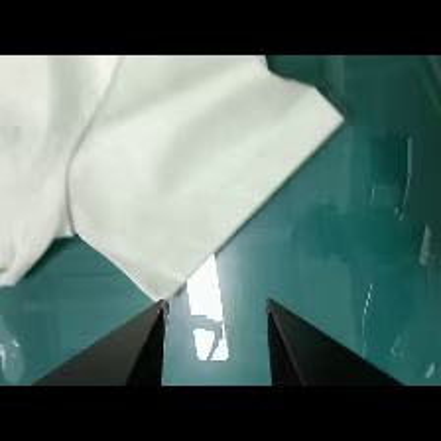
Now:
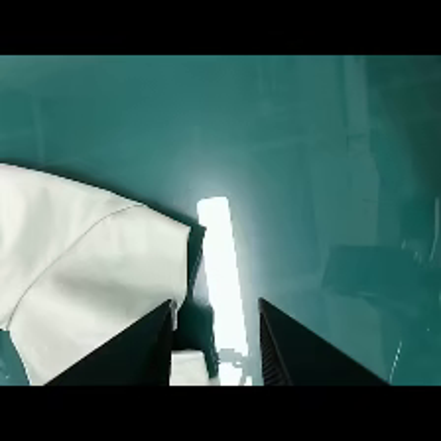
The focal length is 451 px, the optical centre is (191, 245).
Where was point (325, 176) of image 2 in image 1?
[304, 195]
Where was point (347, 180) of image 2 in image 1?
[326, 200]
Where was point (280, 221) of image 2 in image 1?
[255, 240]
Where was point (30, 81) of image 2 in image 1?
out of view
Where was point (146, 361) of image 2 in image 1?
on the gripper
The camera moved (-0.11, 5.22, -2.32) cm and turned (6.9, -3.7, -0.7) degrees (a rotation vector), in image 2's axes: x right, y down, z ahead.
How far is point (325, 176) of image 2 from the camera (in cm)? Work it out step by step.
Same point in image 1: (304, 195)
Lens distortion: small
Corrected for the turn = (304, 195) rotated by (-6.9, 3.7, 0.7) degrees = (335, 251)
Disparity in y = 251 - 176 = 75 px
Pixels from centre = 251 - 245 = 6 px
Depth = (focal length * move down - pixels from centre * move ahead) / disparity = (451 * 5.22 - 6 * (-2.32)) / 75 = (2354.22 - (-13.92)) / 75 = 2368.14 / 75 = 31.6 cm
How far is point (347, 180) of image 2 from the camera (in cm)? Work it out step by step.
Same point in image 1: (326, 200)
Lens distortion: small
Corrected for the turn = (326, 200) rotated by (-6.9, 3.7, 0.7) degrees = (358, 256)
Disparity in y = 256 - 180 = 76 px
Pixels from centre = 256 - 245 = 11 px
Depth = (focal length * move down - pixels from centre * move ahead) / disparity = (451 * 5.22 - 11 * (-2.32)) / 76 = (2354.22 - (-25.52)) / 76 = 2379.74 / 76 = 31.3 cm
